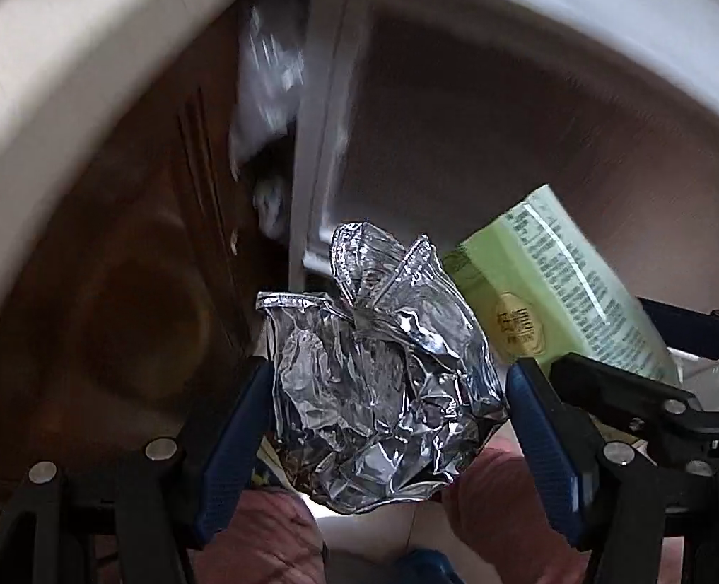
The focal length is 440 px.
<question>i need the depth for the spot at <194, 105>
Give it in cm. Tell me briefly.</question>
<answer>The spot at <194, 105> sits 24.4 centimeters from the camera.</answer>
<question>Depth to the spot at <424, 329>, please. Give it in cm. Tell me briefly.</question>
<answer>Looking through the camera, the spot at <424, 329> is about 11.2 centimeters away.</answer>
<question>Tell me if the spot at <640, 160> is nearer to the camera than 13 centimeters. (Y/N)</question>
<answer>N.</answer>
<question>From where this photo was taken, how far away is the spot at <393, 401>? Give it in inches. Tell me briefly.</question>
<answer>In camera coordinates, the spot at <393, 401> has a depth of 4.2 inches.</answer>
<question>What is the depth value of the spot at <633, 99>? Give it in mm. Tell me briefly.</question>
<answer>Looking through the camera, the spot at <633, 99> is about 201 millimeters away.</answer>
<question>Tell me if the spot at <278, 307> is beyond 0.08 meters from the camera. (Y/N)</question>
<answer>Y.</answer>
